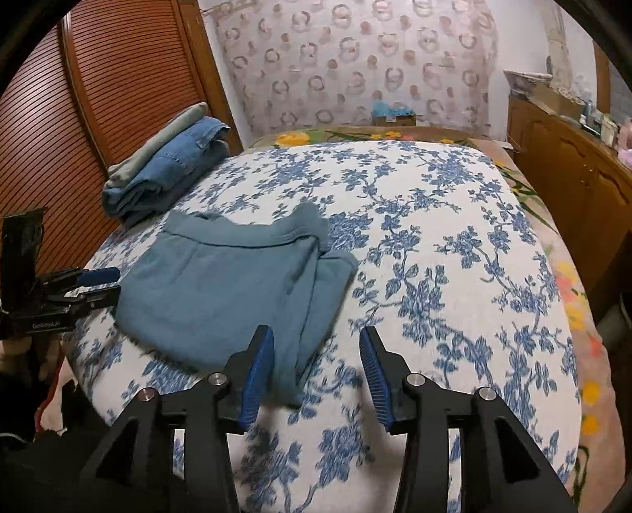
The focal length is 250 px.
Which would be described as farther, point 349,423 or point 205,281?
point 205,281

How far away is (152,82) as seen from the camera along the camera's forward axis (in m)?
0.758

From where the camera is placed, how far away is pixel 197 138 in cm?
39.3

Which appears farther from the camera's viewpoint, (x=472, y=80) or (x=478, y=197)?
(x=472, y=80)

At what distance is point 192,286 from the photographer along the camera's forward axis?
18.9 cm

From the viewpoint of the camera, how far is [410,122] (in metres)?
1.546

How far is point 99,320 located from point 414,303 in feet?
1.086

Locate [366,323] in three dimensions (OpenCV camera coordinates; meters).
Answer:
(0.033, 0.043, 0.162)

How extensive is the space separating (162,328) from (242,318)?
66 mm

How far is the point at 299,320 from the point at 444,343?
0.093 meters

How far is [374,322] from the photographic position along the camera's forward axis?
161 millimetres

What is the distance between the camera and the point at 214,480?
0.037m

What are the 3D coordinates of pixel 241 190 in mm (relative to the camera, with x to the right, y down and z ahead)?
(-104, -94, 344)

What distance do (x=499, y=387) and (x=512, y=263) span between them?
4.32 inches

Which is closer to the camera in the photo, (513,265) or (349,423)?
(349,423)

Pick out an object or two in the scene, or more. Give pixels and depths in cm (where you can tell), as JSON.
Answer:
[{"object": "wooden louvred door", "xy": [76, 115]}, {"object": "bed", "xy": [264, 175], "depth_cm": 36.8}]

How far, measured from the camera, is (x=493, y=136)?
1.501m

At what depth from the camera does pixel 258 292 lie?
17.4cm
